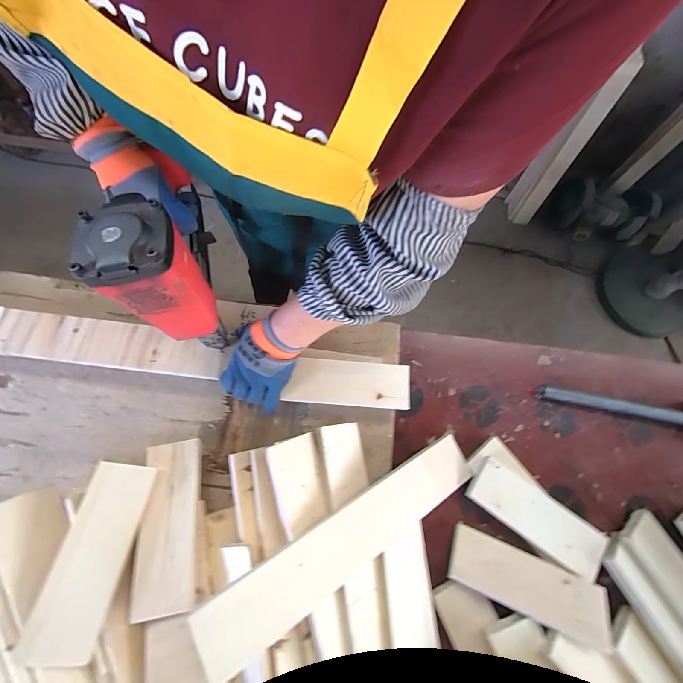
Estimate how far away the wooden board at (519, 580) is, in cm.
41.7
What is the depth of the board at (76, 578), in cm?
36.1
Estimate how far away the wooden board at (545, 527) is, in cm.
44.0
